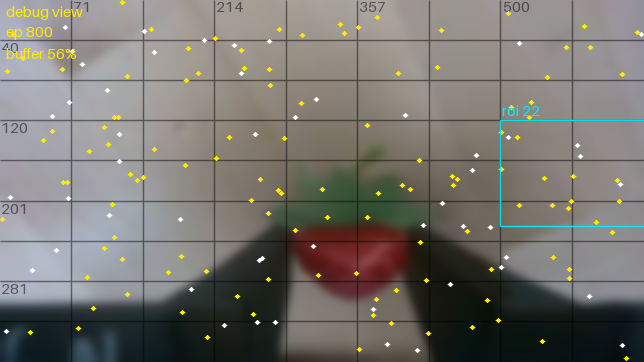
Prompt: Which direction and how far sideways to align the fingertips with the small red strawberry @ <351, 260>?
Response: Seen from the wrist camera, the small red strawberry @ <351, 260> is offset from the fingertips by 0.3 centimetres left.

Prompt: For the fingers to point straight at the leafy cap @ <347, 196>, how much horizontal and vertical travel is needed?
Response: The lateral and vertical move bringing the gripper in line with the leafy cap @ <347, 196> is 0.2 centimetres left and 1.5 centimetres up.

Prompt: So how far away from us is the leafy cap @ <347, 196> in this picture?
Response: The depth of the leafy cap @ <347, 196> is 10.1 centimetres.

